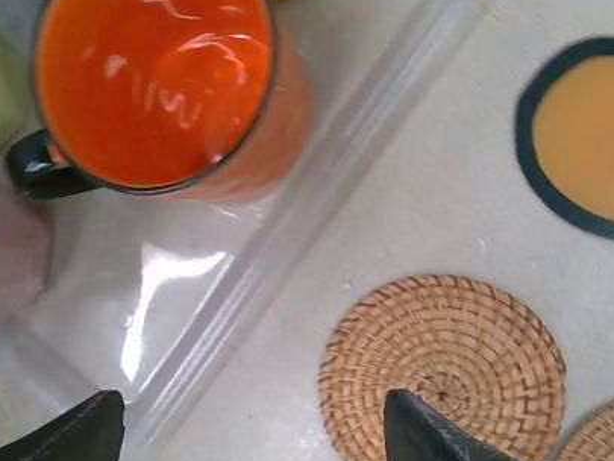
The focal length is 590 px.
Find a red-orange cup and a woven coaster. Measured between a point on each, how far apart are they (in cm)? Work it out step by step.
Red-orange cup: pixel (172, 82), depth ~ 25.9 cm
Woven coaster: pixel (454, 340), depth ~ 26.2 cm
Difference in the image plane ~ 16.9 cm
Depth difference = 26.2 - 25.9 = 0.3 cm
Straight-line distance = sqrt(difference in the image plane**2 + depth difference**2) = sqrt(16.9**2 + 0.3**2) = 16.9 cm
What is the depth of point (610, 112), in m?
0.25
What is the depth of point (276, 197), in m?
0.28
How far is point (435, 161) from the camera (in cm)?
26.2
